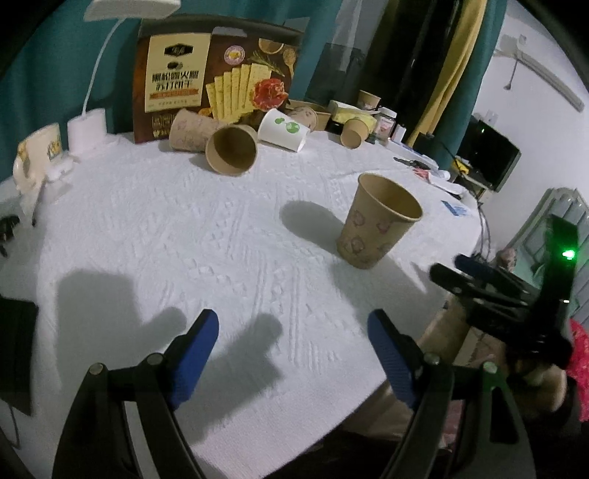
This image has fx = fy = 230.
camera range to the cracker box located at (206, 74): 29.7 cm
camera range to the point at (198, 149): 31.9 cm
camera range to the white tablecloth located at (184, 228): 21.5 cm
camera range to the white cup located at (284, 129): 37.1 cm
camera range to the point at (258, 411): 12.4 cm
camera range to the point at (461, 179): 104.6 cm
